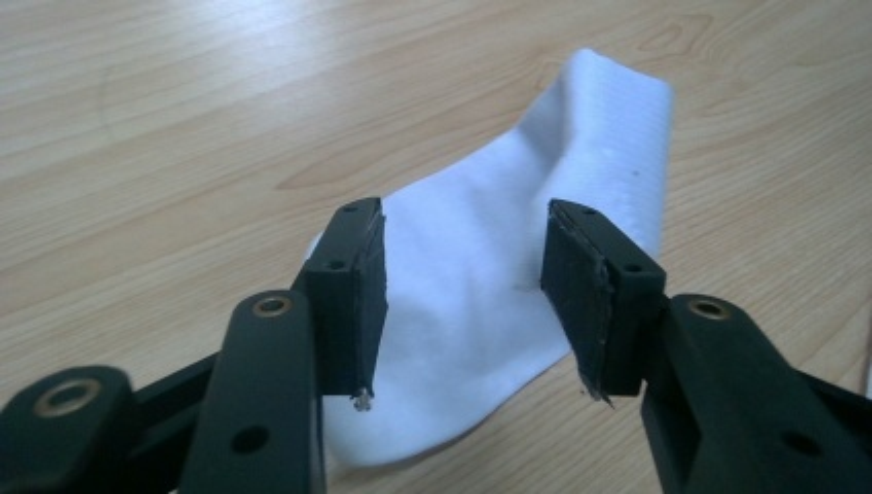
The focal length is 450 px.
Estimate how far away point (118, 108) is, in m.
0.174
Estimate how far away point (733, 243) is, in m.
0.182
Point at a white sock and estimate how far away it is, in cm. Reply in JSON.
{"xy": [474, 338], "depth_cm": 14.9}
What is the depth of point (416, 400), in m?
0.139
